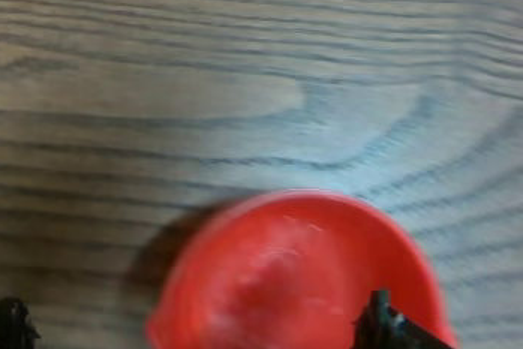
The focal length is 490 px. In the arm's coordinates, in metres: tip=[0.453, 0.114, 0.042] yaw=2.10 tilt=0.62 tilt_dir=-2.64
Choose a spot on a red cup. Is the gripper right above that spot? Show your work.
Red cup: pixel (297, 288)
Where the gripper would land: (195, 302)
Offset right in the image ≈ 0.028 m
Offset up in the image ≈ 0.003 m
Image right, in the arm's axes = (cos(yaw), sin(yaw)) = (cos(2.10), sin(2.10)) = (-0.505, 0.863)
Image up, in the arm's axes = (-sin(yaw), cos(yaw)) = (-0.863, -0.505)
Move = offset right × image right + offset up × image up = 0.028 × (-0.505, 0.863) + 0.003 × (-0.863, -0.505) = (-0.017, 0.023) m
Goal = tip + move = (0.453, 0.114) + (-0.017, 0.023) = (0.436, 0.137) m
Length of the move = √((-0.017)² + 0.023²) = 0.029 m
Lined up (within 0.02 m)? 0.029 ≥ 0.02, so no
